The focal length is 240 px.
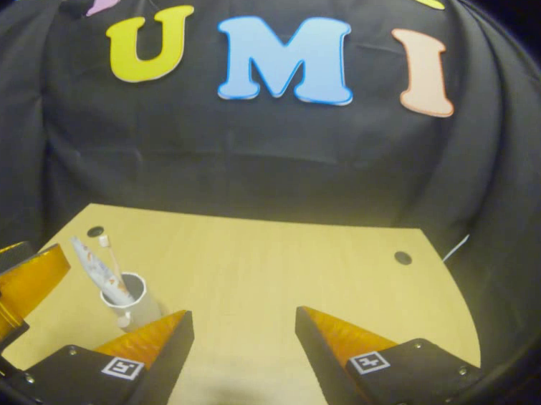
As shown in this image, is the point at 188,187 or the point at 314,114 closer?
the point at 314,114

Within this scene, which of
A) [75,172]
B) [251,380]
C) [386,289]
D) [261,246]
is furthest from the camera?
[75,172]

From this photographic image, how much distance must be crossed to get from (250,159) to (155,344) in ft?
1.96

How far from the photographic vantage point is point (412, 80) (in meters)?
0.45

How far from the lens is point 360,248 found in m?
0.57

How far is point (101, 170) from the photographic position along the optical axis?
26.80 inches

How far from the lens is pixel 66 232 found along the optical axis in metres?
0.47

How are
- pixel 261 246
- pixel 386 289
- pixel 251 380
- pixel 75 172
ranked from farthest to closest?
pixel 75 172, pixel 261 246, pixel 386 289, pixel 251 380

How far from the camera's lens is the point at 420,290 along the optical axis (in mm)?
425

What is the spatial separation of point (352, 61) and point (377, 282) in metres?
0.62

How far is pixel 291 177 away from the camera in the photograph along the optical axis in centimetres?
64.7

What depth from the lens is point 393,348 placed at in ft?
0.23

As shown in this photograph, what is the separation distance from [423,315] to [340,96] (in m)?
0.62

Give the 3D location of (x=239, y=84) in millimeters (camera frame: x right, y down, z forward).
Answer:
(-74, -367, 551)

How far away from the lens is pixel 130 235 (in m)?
0.52

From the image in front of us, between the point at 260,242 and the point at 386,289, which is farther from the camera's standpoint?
the point at 260,242

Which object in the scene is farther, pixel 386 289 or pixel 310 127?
pixel 310 127

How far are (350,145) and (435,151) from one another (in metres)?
0.28

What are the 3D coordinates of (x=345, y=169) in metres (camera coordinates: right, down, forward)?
(0.208, -0.104, 0.612)

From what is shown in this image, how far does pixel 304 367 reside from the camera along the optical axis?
0.28 metres

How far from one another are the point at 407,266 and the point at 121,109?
39.25 inches

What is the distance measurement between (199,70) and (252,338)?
2.433 ft

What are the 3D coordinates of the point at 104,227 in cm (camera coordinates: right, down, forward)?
(-46.9, 7.9, 53.4)
